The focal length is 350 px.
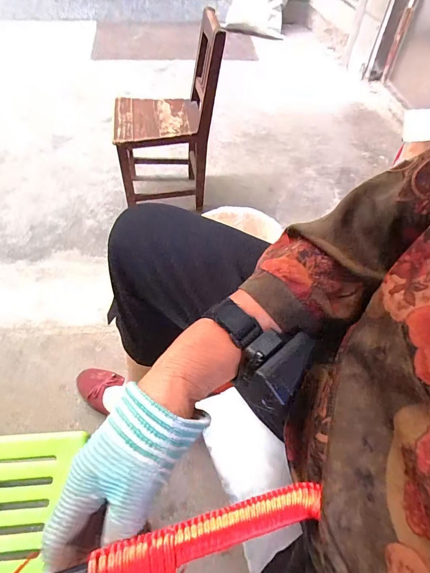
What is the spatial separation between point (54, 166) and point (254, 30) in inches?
64.01

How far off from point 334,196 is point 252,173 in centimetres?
34.1

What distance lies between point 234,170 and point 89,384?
103.2 centimetres

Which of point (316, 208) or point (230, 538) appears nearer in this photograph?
point (230, 538)

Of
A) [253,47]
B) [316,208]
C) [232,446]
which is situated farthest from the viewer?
[253,47]

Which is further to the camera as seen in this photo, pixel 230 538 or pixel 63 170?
pixel 63 170

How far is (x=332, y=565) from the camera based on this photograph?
0.210m

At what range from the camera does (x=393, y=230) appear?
275 millimetres

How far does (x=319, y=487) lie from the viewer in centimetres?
25.9

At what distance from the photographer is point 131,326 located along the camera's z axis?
1.776 feet

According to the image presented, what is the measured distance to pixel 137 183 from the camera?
1397 millimetres

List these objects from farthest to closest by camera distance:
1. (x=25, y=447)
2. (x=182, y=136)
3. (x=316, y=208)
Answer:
(x=316, y=208)
(x=182, y=136)
(x=25, y=447)

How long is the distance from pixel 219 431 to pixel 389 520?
0.820 ft

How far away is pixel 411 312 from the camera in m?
0.200

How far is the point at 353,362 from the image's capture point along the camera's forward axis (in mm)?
259

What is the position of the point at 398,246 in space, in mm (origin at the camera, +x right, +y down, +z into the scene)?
(145, -31, 277)

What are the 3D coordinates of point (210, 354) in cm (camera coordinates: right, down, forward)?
(-0.4, 5.3, 27.2)

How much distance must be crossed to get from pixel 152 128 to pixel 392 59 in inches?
52.08

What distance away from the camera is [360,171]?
1430 millimetres

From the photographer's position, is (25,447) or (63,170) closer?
(25,447)

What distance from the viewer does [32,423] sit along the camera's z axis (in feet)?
2.414

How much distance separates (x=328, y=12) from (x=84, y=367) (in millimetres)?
2403

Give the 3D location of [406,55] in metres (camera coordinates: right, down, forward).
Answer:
(0.894, -1.077, 1.644)
